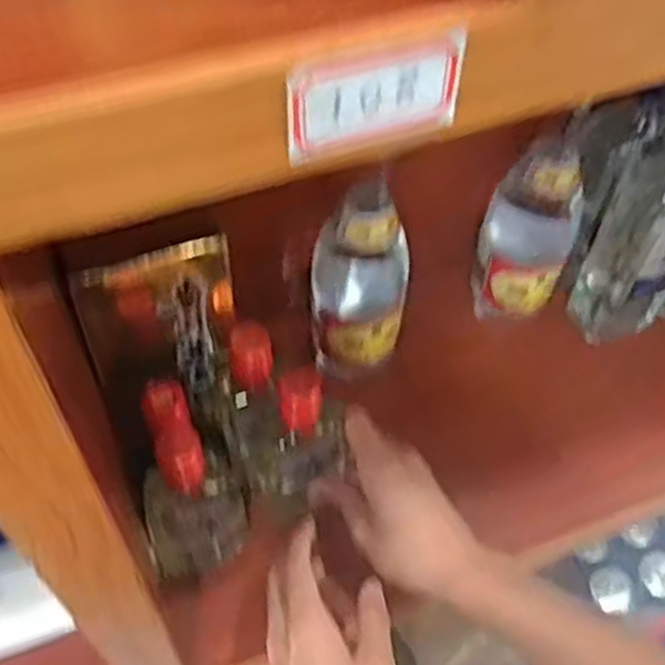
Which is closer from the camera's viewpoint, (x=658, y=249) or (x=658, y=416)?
(x=658, y=249)

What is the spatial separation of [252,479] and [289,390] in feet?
0.32

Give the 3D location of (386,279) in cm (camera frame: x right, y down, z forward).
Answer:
(4.0, -3.8, 61.9)

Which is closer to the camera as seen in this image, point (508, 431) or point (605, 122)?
point (605, 122)

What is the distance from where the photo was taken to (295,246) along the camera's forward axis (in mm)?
649

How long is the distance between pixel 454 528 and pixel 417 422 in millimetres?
197

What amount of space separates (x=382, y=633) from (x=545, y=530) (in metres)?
0.34

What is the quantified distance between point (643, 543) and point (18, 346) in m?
0.97

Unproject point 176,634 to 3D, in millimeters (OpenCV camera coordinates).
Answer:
(-111, 215, 603)

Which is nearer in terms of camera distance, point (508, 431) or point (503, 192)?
point (503, 192)

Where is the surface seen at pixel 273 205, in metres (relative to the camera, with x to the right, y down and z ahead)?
(-0.044, -0.094, 0.630)

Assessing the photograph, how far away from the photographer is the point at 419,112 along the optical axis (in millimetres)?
204

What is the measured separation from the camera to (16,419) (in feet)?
0.80

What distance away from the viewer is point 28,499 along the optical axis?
0.28 m

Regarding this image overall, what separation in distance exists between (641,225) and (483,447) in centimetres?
25.3

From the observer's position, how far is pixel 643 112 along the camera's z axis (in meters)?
0.60

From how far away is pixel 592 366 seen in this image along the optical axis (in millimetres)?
779

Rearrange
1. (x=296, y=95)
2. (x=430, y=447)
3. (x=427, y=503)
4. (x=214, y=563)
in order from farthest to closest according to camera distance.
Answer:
1. (x=430, y=447)
2. (x=214, y=563)
3. (x=427, y=503)
4. (x=296, y=95)

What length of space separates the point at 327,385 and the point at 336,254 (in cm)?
13.3

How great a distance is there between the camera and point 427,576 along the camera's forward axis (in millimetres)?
521

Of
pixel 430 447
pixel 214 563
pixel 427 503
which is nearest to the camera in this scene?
pixel 427 503

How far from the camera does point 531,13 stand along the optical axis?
0.638 ft

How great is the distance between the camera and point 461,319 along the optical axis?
74.7 cm
